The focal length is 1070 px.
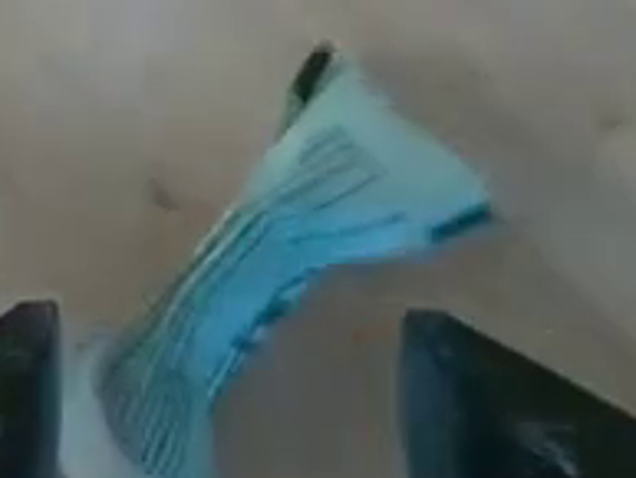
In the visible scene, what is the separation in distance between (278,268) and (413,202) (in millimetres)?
16

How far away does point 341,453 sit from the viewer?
120mm

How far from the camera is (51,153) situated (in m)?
0.12

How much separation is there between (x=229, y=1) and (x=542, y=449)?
6.6 centimetres

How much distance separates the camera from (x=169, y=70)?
0.407 ft

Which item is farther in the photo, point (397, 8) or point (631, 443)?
point (397, 8)

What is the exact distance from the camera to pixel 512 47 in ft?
0.41

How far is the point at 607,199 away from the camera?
123mm

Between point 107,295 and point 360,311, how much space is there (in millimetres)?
29

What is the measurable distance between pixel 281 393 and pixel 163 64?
4.0cm

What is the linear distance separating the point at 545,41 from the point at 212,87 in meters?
0.04

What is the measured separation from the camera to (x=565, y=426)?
0.08 meters

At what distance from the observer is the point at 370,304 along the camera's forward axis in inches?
4.75

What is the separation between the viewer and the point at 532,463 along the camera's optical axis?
82 millimetres

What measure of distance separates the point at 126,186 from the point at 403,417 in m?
0.04

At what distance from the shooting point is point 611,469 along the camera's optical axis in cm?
7.8

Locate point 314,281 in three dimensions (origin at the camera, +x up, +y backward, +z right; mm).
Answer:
(-5, -120, -1)

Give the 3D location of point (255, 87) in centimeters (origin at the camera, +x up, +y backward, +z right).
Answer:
(1.8, -12.4, -0.8)

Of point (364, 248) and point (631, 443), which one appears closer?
point (631, 443)

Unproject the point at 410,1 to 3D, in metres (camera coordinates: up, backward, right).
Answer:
(0.027, -0.124, 0.010)
